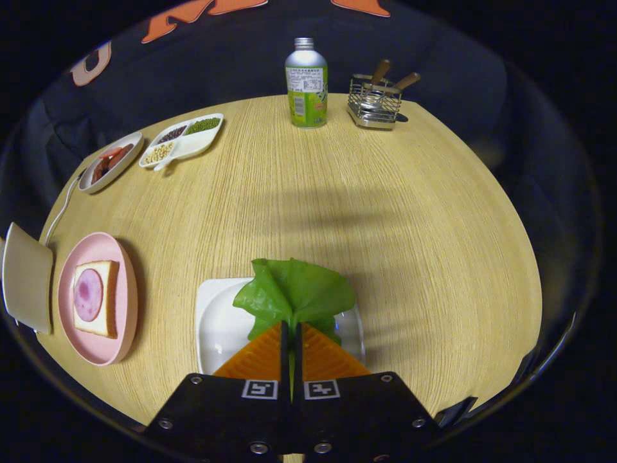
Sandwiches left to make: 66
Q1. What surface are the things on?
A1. A light wooden table

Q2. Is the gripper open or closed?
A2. The gripper is closed, with its orange fingers pinched around the leaf.

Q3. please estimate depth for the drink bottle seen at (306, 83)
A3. 22.9 cm

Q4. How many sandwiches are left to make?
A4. There are 66 sandwiches left to make.

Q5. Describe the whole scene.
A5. A gripper with orange fingers holds a green leaf over a white plate on a light wooden table. To the left are a pink plate with bread and a round pink slice, a dish of reddish food, and a divided white dish of small foods. A green and silver bottle and a small wire basket with wooden-handled items stand at the back.

